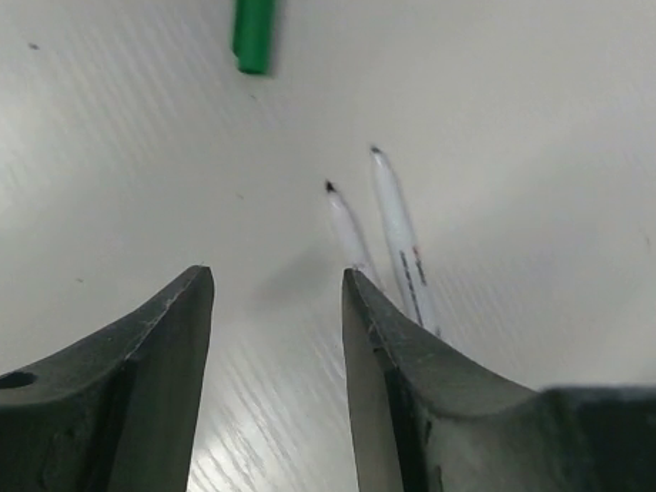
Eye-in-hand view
For this image, determine the depth of the spot at pixel (x=244, y=91). Report lengths in centimeters. Digits only.
Answer: 19.9
How far does the spot at pixel (x=408, y=307) lie from the point of view of this shot? Report lengths in centimeters. Digits only.
Answer: 21.3
Depth check: which is nearer the camera, the spot at pixel (x=124, y=365) or the spot at pixel (x=545, y=213)?
Answer: spot at pixel (x=124, y=365)
What's the camera's distance to the spot at pixel (x=187, y=154)? Report lengths in centimeters. Digits only.
Answer: 19.6
Kindly provide the distance between the spot at pixel (x=187, y=154) and the spot at pixel (x=124, y=365). Report lengths in centimeters. Digits only.
Answer: 12.6
What depth would a depth sensor at the camera report for the spot at pixel (x=330, y=221)? Report lengths in centimeters. Digits only.
Answer: 20.8
i need the depth for the spot at pixel (x=133, y=149)
Report lengths in centimeters. Digits only.
Answer: 19.2
